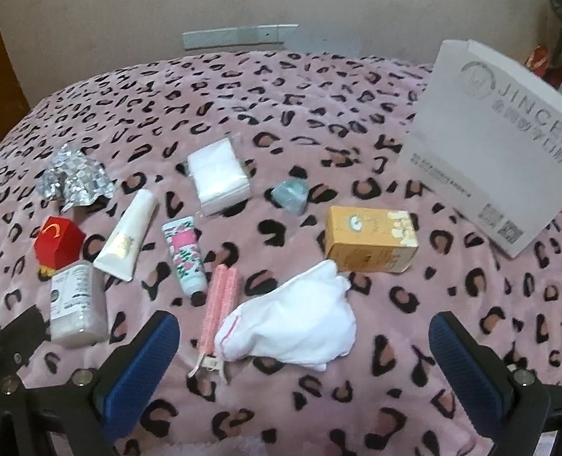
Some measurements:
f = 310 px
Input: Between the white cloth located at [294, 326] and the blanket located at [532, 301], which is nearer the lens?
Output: the white cloth
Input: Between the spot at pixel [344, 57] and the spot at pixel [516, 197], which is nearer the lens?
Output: the spot at pixel [516, 197]
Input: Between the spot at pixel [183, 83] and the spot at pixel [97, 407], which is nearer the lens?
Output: the spot at pixel [97, 407]
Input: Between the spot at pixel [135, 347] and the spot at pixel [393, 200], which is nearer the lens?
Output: the spot at pixel [135, 347]
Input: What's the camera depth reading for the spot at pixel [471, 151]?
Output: about 27.1 centimetres
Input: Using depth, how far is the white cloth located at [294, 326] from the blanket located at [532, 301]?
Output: about 28.8 centimetres
